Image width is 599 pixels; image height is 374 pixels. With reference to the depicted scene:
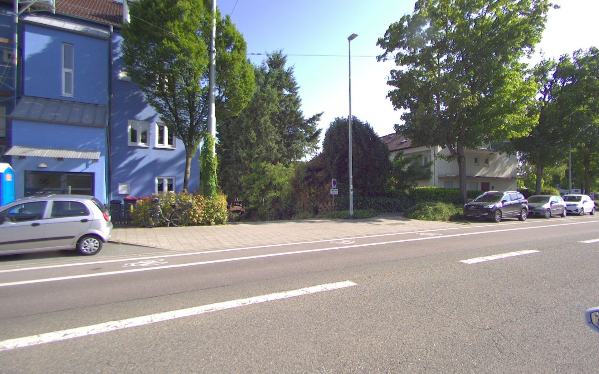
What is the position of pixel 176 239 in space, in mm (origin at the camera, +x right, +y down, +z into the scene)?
(-4054, 1546, 9896)

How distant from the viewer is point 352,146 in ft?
64.3

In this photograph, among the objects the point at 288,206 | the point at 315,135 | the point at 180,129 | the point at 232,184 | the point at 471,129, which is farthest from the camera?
the point at 315,135

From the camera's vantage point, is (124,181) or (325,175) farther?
(325,175)

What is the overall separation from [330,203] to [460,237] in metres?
11.0

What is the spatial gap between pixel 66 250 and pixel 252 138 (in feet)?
78.3

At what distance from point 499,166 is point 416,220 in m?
26.3

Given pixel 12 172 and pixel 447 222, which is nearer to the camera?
pixel 12 172

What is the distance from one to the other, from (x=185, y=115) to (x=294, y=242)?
8.48m

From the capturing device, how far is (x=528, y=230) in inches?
449

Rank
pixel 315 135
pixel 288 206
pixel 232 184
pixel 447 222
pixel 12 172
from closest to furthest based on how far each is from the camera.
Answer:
pixel 12 172, pixel 447 222, pixel 288 206, pixel 232 184, pixel 315 135

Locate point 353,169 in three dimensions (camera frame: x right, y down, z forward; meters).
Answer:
(3.32, -1.24, 19.75)

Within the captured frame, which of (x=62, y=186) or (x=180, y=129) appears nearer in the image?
(x=62, y=186)

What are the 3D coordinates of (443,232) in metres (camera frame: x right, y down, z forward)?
(5.15, 1.52, 11.18)

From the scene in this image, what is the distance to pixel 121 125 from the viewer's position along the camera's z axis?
49.8 feet

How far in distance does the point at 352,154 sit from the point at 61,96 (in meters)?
15.1

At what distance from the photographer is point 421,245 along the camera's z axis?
8.12 metres

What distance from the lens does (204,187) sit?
13.6m

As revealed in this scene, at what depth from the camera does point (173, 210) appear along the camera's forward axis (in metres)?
12.6

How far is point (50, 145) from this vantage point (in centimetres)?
1182

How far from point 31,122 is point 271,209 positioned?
18217mm

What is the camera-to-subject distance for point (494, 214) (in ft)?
57.0

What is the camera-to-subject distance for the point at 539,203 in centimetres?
2028
